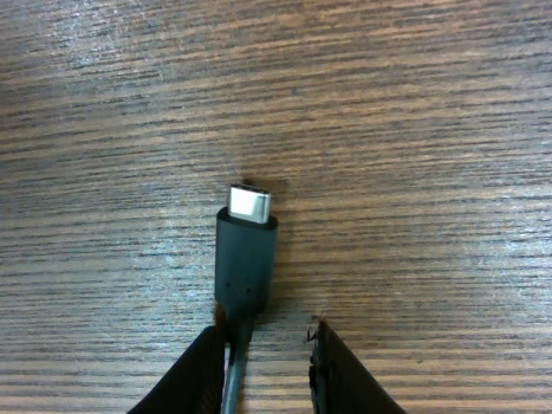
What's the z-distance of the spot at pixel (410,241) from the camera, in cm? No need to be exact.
Around 8 cm.
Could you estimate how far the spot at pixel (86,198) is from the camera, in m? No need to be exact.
Close to 0.08 m.
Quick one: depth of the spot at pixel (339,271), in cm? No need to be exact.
It's roughly 8 cm from the lens.
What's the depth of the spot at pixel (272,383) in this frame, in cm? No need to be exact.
Somewhere near 10 cm.
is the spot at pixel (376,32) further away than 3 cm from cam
Yes.
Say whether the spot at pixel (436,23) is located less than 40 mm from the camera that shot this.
No.
